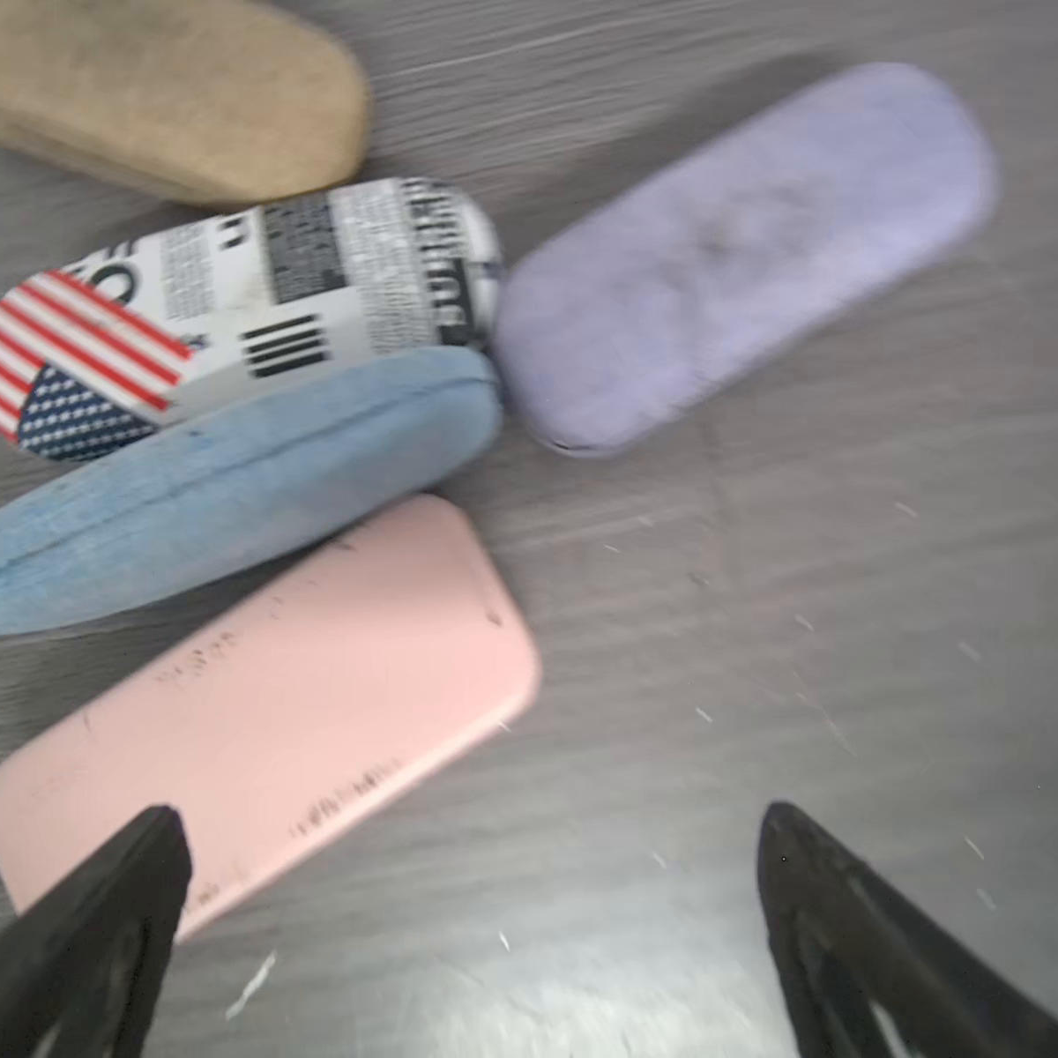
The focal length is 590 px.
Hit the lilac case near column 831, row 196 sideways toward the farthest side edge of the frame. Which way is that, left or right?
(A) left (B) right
A
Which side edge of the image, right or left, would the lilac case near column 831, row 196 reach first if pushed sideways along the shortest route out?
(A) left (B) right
B
